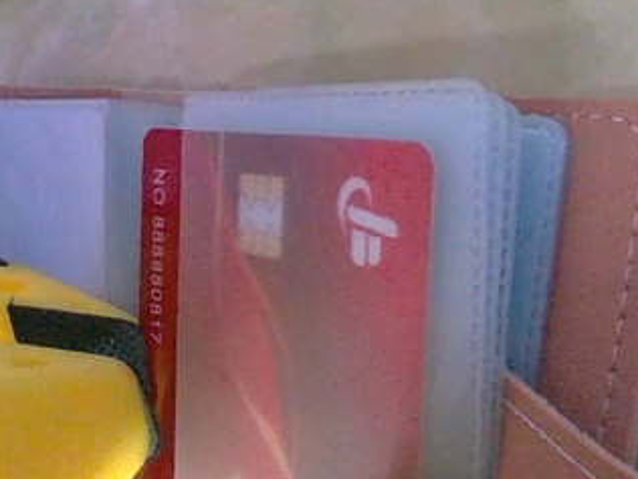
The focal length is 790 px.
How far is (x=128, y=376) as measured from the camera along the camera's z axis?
0.358ft

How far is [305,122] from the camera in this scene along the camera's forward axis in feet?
0.322

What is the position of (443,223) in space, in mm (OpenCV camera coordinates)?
(14, -2, 85)

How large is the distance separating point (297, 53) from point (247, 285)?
0.040 m

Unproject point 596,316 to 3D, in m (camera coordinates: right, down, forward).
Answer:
(0.032, 0.009, 0.089)

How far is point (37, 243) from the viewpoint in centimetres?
14.7

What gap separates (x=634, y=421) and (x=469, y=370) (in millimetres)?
20

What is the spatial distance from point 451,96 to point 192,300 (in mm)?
51

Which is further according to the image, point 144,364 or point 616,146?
point 144,364

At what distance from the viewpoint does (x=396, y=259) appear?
3.51 inches

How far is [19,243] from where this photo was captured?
152 millimetres

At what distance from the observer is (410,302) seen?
0.290 ft

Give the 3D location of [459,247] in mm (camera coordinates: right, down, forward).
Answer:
(15, 1, 84)

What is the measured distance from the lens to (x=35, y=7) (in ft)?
0.591

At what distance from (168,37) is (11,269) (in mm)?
50

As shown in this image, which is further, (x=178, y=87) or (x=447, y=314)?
(x=178, y=87)

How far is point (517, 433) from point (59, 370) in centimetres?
5.7

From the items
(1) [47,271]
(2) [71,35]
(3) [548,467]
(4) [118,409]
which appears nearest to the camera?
(3) [548,467]

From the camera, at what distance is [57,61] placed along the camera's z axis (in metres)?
0.172

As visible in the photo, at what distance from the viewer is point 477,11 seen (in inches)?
4.05

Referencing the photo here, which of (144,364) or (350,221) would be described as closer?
(350,221)

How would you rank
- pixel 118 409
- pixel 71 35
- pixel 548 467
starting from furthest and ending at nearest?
pixel 71 35 → pixel 118 409 → pixel 548 467

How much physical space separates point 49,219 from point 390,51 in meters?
0.071
